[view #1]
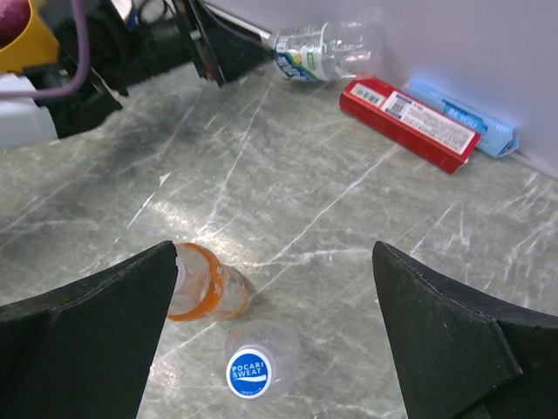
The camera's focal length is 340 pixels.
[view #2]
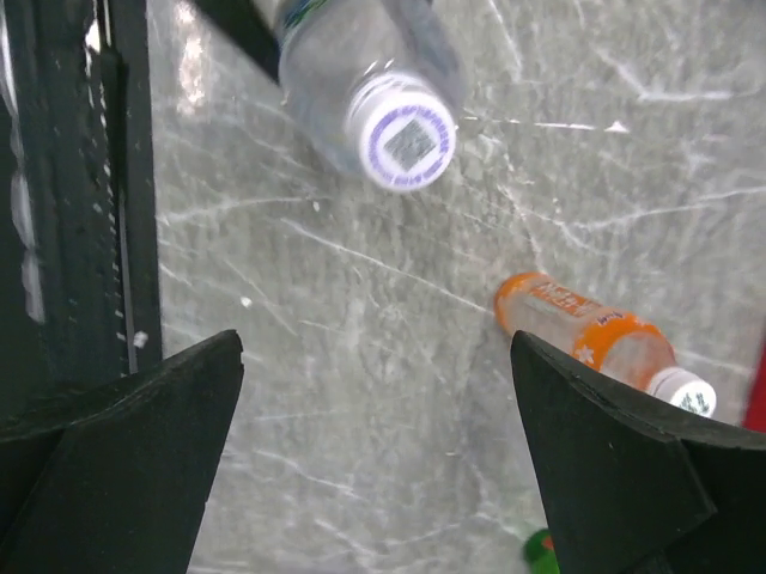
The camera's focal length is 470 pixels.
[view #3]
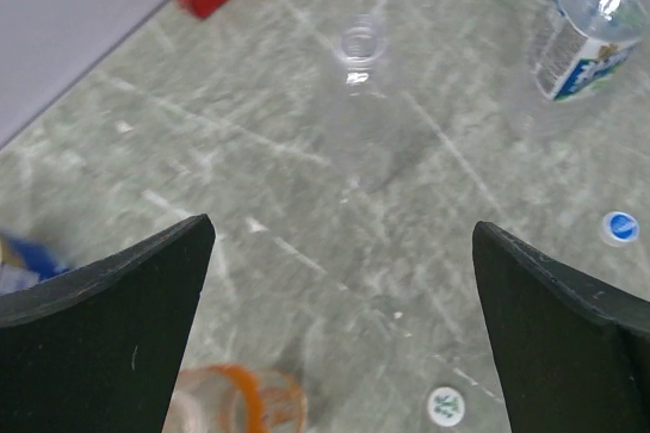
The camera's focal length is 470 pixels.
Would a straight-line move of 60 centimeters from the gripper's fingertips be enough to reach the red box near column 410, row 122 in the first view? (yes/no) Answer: Yes
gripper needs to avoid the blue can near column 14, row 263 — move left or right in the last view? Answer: Right
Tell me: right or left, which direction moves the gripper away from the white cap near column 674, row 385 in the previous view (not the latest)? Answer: Left
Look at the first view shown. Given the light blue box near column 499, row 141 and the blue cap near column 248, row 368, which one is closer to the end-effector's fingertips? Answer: The blue cap
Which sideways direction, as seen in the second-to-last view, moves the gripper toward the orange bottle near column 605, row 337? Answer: Right
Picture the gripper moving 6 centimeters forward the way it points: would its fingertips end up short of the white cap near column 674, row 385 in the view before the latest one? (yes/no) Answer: No
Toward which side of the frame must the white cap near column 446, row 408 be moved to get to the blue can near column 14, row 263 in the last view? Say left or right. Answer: Left
